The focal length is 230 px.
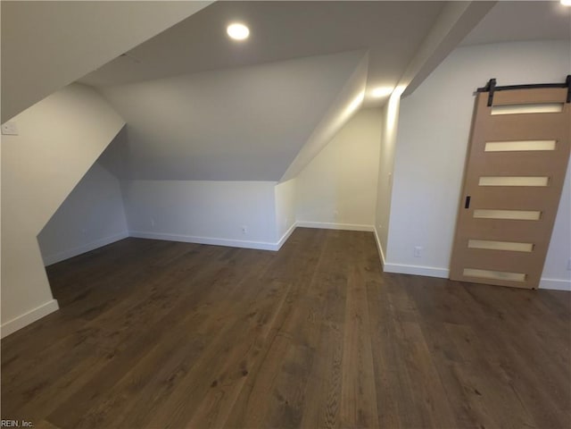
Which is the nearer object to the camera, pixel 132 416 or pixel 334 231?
pixel 132 416

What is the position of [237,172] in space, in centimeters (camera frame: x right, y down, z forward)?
(-70, -62, 337)

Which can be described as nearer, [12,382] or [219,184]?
[12,382]

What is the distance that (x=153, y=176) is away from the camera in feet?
12.6

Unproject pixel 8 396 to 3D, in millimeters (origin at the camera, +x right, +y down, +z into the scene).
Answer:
(-1698, 1113, 1406)

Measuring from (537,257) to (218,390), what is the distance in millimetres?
3278

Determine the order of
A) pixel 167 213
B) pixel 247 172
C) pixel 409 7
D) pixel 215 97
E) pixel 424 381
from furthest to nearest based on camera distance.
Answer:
pixel 167 213
pixel 247 172
pixel 215 97
pixel 424 381
pixel 409 7

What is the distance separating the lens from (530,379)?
150 cm

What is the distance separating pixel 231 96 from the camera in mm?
2219

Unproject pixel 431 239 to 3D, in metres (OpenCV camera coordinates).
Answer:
(1.71, 0.30, 2.69)

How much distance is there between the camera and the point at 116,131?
2764 mm

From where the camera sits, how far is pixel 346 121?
12.5ft

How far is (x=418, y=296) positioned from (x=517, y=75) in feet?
7.55

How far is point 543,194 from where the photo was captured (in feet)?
7.42

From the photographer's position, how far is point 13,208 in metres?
1.88

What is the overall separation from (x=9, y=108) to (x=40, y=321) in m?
2.01

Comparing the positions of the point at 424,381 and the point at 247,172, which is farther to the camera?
the point at 247,172

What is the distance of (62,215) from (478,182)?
5.33 metres

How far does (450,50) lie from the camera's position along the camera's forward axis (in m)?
1.39

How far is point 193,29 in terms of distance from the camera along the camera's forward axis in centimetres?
143

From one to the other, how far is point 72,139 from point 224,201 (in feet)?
6.27

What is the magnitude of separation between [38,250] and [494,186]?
4.45 meters

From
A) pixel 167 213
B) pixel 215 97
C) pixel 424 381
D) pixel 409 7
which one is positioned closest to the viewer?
pixel 409 7
